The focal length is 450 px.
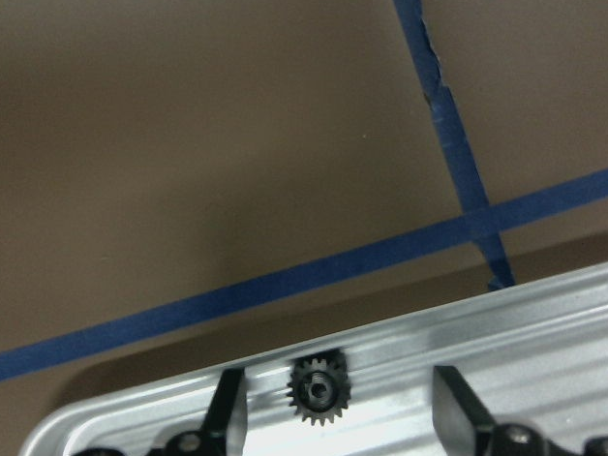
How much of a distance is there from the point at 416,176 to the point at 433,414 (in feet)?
0.267

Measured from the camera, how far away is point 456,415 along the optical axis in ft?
0.386

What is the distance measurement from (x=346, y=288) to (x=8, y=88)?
15.3cm

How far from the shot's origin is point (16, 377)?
0.167 meters

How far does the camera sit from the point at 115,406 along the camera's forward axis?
0.515 feet

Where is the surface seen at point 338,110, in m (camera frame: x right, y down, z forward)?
(0.013, -0.044, 0.169)

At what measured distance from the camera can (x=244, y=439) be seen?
0.360 feet

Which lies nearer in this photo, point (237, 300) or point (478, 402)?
point (478, 402)

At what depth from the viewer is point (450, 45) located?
0.169 metres

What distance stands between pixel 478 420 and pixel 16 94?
196 mm

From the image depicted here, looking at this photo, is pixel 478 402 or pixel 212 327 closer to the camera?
pixel 478 402

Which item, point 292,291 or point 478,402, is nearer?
point 478,402

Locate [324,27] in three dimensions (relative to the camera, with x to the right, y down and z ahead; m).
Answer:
(0.008, -0.077, 0.172)

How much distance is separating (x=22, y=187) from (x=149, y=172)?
5.0 cm

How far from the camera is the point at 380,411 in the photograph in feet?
0.519

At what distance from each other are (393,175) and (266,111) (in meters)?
0.053

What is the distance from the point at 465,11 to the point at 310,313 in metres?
0.128

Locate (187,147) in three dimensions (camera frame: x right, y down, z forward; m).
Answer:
(-0.044, -0.030, 0.171)

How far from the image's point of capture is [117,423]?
15.9cm

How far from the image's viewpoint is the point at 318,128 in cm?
16.9

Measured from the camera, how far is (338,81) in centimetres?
17.0
